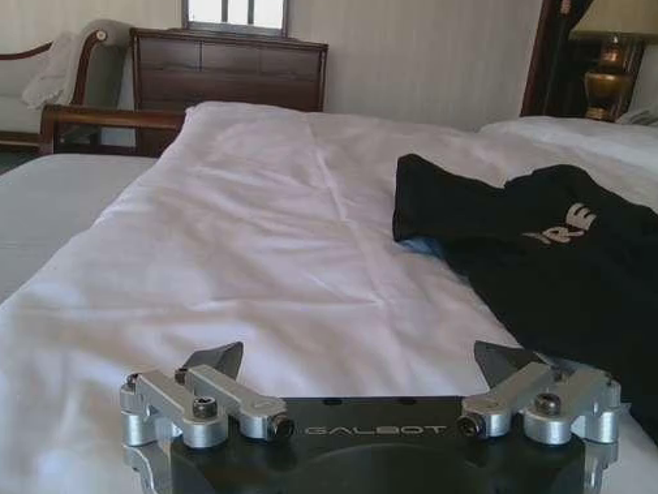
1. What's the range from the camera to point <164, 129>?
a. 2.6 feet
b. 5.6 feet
b.
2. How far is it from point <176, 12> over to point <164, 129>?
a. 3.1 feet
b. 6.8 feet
b.
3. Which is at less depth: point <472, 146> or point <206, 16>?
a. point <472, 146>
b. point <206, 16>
a.
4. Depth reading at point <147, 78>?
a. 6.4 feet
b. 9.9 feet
b.
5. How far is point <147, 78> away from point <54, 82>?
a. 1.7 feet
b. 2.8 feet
a.
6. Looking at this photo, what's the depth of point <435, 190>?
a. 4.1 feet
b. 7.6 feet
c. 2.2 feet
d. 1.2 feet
c.
